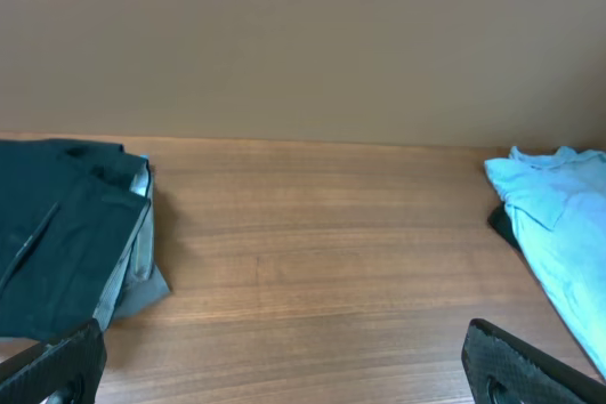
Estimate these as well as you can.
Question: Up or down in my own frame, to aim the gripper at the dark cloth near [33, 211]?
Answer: Down

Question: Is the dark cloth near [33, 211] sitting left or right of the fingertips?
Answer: Left

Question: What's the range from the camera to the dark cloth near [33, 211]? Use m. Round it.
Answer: About 0.42 m

